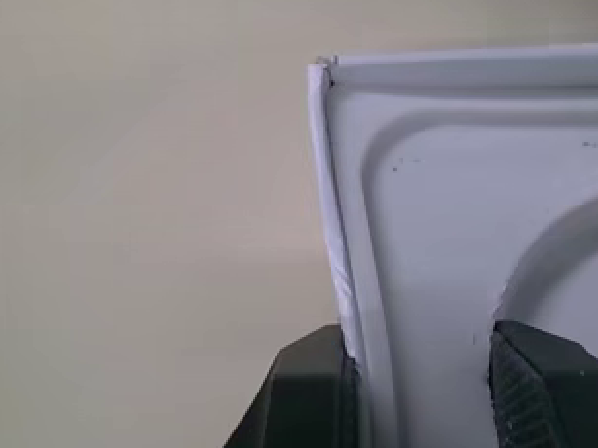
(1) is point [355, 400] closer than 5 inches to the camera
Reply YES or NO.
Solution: YES.
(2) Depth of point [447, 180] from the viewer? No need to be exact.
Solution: Approximately 4 inches.
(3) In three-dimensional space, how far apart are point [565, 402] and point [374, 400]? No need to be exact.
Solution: roughly 1 inch
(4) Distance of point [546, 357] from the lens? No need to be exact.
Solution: It's about 3 inches away.
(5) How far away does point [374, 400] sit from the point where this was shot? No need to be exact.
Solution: It's roughly 4 inches from the lens.
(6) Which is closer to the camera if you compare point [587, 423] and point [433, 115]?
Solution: The closer one is point [587, 423].
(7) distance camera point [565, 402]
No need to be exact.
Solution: Depth: 3 inches.
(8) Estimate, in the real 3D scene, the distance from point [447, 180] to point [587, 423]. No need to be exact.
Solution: Around 2 inches, point to point.
